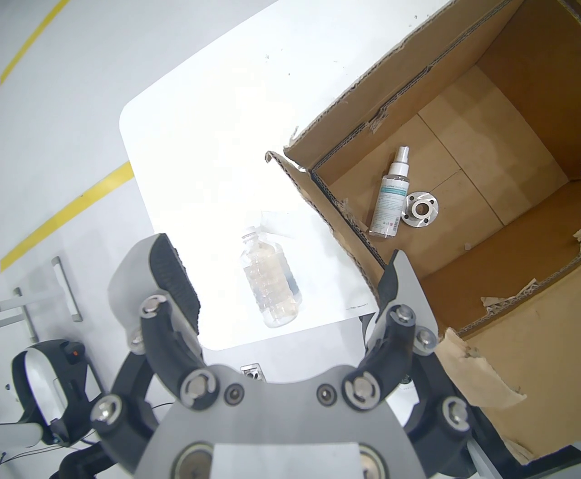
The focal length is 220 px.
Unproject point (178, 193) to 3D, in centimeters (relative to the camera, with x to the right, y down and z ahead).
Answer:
(-21.2, -9.7, 43.4)

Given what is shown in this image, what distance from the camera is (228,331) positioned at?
45.0cm

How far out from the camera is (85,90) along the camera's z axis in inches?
47.77

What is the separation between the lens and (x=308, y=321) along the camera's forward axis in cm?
40.9

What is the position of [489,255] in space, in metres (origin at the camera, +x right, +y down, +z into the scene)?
(0.292, 0.018, 0.291)

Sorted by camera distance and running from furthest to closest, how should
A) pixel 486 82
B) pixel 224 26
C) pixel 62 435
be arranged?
pixel 62 435
pixel 224 26
pixel 486 82

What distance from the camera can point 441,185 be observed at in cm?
33.3

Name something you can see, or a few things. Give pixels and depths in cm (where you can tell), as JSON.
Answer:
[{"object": "small spray bottle", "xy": [392, 194], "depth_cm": 31.9}, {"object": "round metal flange", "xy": [420, 207], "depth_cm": 33.6}, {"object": "clear plastic bottle", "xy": [272, 282]}]

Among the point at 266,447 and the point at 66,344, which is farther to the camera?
the point at 66,344

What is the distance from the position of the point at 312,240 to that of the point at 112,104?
4.965 feet

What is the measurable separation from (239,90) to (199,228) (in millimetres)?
265

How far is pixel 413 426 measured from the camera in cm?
6.4

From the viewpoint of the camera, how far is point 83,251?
4.273ft

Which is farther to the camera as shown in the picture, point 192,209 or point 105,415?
point 192,209

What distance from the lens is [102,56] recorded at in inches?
46.03

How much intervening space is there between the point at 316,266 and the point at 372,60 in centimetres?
34.5

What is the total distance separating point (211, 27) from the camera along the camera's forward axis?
3.298ft

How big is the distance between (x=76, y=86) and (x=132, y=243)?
108.2cm
